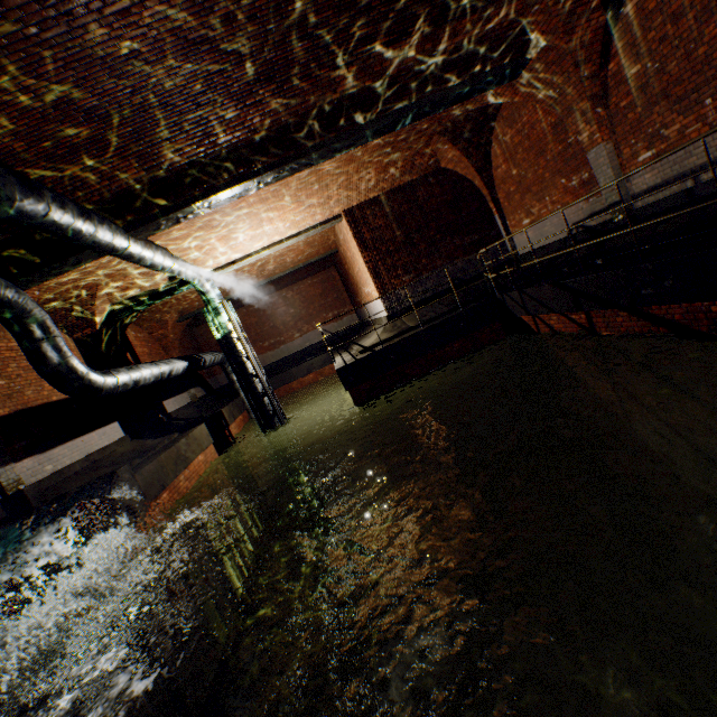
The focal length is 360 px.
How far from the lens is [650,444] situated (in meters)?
7.05

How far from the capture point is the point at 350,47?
5367 millimetres

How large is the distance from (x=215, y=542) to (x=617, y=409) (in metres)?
10.1

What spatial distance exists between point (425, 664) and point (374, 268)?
1034 cm

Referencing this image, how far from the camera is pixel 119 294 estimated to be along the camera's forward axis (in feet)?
35.3

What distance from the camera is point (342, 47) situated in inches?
209

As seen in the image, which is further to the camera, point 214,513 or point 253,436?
point 253,436

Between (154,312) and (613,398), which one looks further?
(154,312)

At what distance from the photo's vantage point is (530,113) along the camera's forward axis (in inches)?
363

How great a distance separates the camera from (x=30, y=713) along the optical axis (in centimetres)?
413

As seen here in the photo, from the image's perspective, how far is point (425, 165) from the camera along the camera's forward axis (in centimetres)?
1151

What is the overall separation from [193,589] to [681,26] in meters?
13.5

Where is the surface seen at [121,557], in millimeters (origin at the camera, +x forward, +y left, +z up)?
(6297, 4162, -3493)

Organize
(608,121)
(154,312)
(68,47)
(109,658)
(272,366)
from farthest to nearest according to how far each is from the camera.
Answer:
(272,366), (154,312), (608,121), (109,658), (68,47)

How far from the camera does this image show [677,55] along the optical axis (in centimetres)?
587

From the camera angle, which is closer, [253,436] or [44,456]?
[44,456]

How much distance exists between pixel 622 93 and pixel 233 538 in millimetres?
13889

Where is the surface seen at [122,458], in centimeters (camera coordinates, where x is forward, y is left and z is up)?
(973, 640, -272)

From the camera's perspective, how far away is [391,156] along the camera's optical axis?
33.2 feet

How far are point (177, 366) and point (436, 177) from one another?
10.3m

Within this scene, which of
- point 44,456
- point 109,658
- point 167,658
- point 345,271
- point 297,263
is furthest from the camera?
point 345,271

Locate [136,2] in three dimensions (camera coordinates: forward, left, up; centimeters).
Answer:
(343, 213, 341)

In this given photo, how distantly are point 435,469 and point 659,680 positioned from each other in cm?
598
